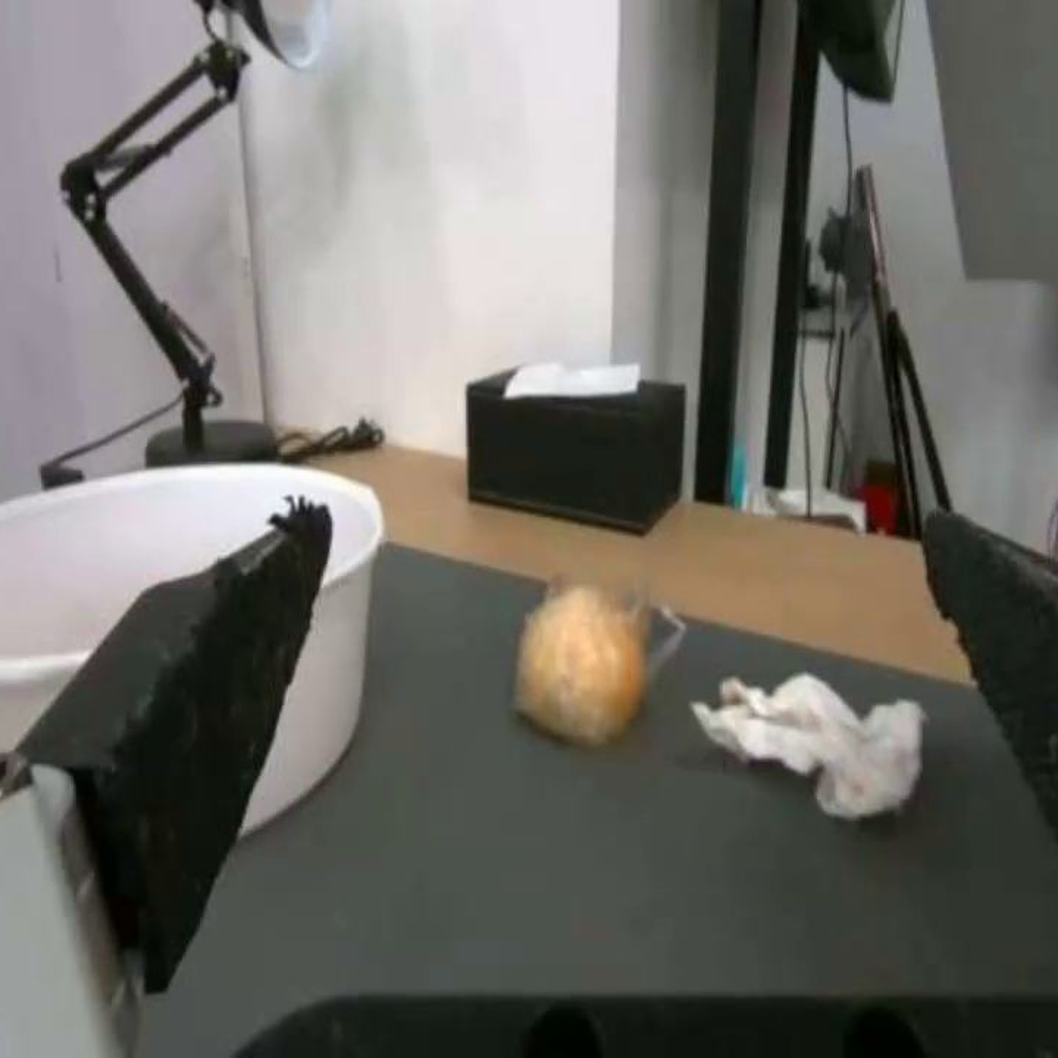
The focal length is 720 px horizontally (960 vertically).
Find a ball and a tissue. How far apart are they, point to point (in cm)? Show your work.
Ball: pixel (582, 660), depth: about 39.7 cm
Tissue: pixel (822, 735), depth: about 38.3 cm
Gap in the image plane: about 13.2 cm
Depth gap = 39.7 - 38.3 = 1.4 cm
Total distance = sqrt(gap in the image plane^2 + depth gap^2) = sqrt(13.2^2 + 1.4^2) = 13.3 cm
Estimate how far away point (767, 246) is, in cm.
135.1
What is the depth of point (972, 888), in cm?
32.0
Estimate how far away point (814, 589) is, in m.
0.591
